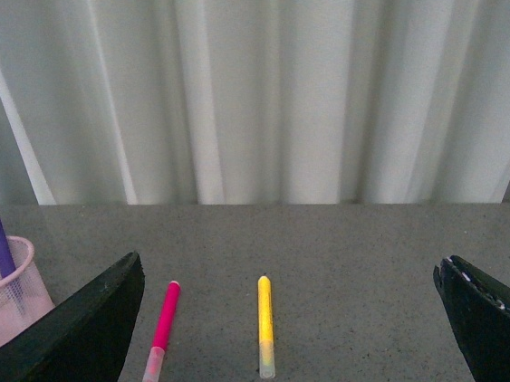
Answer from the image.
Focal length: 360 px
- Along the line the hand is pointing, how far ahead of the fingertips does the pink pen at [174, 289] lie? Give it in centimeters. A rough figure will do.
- 25 cm.
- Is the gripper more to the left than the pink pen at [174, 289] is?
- No.
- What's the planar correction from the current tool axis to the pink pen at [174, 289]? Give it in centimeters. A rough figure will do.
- Left 11 cm and down 27 cm.
